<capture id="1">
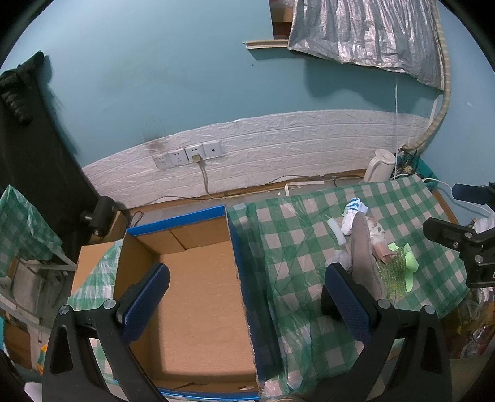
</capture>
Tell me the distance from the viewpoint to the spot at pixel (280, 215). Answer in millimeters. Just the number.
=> 427
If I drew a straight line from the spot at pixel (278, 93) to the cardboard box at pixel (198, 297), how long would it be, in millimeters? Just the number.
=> 736
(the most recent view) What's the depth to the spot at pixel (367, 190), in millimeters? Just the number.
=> 438
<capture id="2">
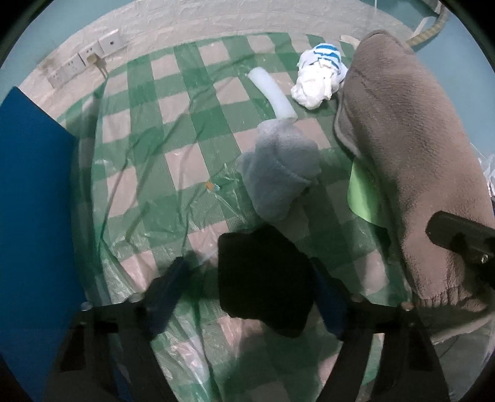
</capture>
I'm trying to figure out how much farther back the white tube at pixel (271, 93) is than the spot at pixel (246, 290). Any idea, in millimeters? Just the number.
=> 59
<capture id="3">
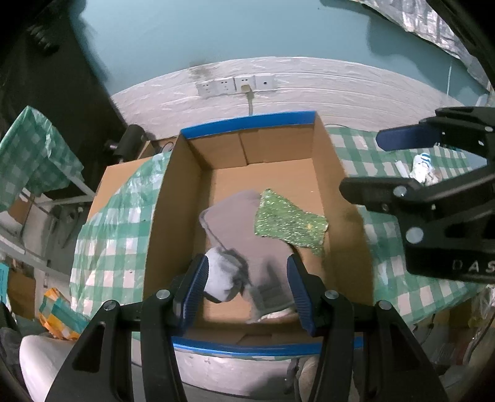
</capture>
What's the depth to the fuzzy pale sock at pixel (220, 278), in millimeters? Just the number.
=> 190
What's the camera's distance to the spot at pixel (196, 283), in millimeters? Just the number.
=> 90
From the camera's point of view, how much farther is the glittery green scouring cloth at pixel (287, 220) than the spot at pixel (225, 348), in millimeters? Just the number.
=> 119
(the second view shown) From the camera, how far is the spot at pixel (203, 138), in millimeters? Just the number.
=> 145
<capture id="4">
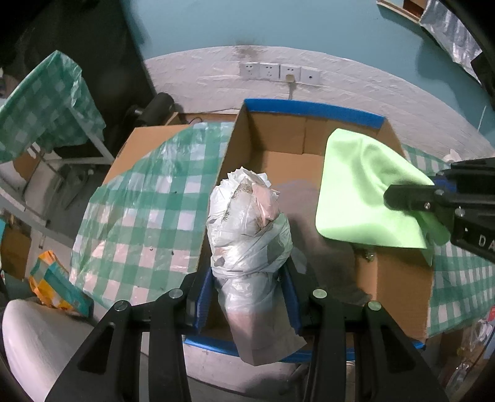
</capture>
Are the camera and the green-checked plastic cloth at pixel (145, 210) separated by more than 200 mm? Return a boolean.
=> True
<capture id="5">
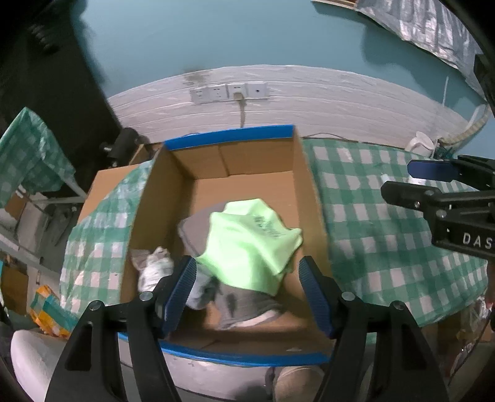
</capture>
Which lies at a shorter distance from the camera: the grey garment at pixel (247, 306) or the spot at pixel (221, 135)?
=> grey garment at pixel (247, 306)
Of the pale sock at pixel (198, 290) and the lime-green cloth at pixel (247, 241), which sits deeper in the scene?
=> lime-green cloth
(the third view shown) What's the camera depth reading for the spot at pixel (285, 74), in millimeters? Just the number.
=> 621
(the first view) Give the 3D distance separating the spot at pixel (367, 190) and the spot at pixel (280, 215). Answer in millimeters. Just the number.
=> 256
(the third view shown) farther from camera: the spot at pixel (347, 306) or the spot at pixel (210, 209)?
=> spot at pixel (210, 209)
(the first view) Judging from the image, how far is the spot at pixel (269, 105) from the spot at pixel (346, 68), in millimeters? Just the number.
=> 385
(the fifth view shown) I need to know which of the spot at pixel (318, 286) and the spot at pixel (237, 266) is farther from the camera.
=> spot at pixel (237, 266)
